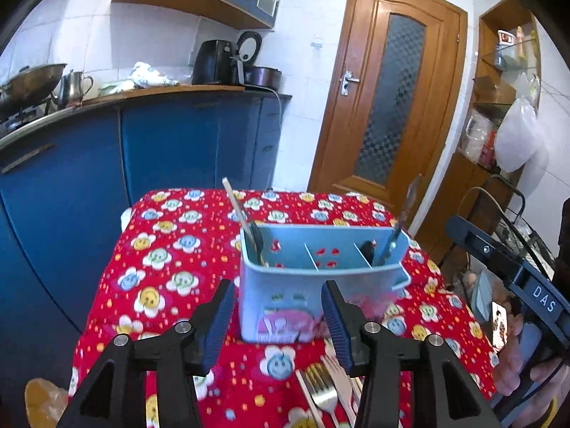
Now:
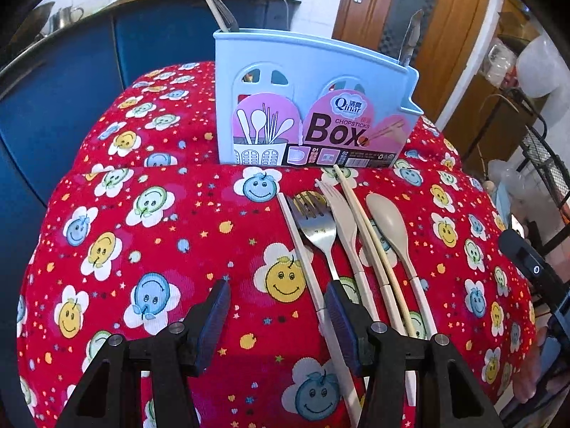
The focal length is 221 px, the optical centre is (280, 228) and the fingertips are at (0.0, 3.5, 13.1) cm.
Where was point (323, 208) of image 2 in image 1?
[326, 379]
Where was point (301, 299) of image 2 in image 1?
out of view
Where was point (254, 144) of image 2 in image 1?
[274, 334]
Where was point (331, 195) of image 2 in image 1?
[332, 368]
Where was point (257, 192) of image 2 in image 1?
[279, 371]
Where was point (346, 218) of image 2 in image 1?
[343, 382]
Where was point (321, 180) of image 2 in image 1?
[325, 354]
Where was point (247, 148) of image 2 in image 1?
[268, 336]
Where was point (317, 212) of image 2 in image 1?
[323, 383]
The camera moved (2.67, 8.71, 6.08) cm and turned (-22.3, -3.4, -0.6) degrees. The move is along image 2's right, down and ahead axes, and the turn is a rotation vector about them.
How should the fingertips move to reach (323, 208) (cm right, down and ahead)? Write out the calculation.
Match in image 1: (326, 379)
Lens distortion: too large to triangulate
Depth: about 15.3 cm
Right of the camera = (x - centre x) * depth / focal length = (323 - 280) * 15.3 / 221 = 3.0 cm
Down from the camera = (y - centre y) * depth / focal length = (208 - 228) * 15.3 / 221 = -1.4 cm
Offset = (right, down, depth) - fingertips = (3.0, -1.4, 15.3) - (0.0, 3.5, 13.1) = (3.0, -4.9, 2.2) cm
Between the fingers? no
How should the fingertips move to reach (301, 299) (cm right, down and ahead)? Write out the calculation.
Match in image 1: out of view, so can't triangulate
Depth: about 12.6 cm
Right of the camera: about 1.2 cm
Down from the camera: about 4.2 cm
Offset = (right, down, depth) - fingertips = (1.2, 4.2, 12.6) - (0.0, 3.5, 13.1) = (1.2, 0.7, -0.5) cm
Between the fingers? yes
